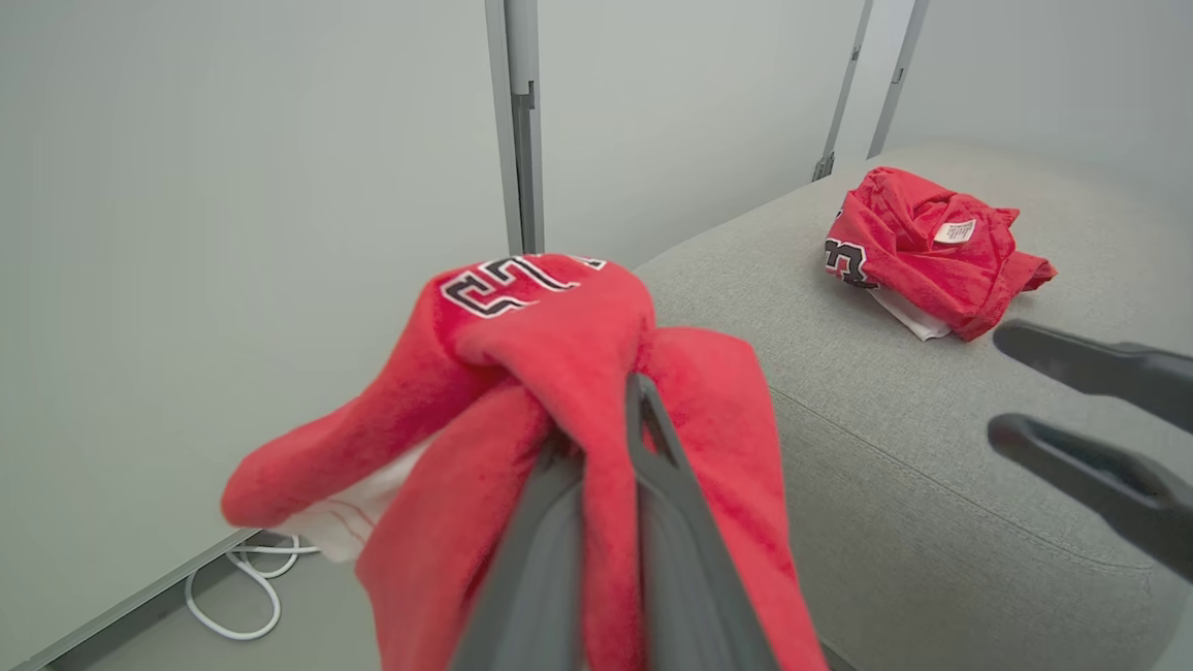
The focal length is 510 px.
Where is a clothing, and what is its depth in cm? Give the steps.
Position in the image: (920, 241)
Edges: (844, 202), (1023, 290)
Size in pixels = √((1023 − 844)² + (290 − 202)²) = 199 px
True size ≈ 17.3 cm
Distance from the camera = focal length × true size ÷ size in pixels = 510 × 17.3 ÷ 199 = 44.3 cm
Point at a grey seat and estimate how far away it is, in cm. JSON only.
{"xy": [989, 605], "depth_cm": 33.7}
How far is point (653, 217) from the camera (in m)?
0.967
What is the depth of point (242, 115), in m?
0.427
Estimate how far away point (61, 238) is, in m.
0.371
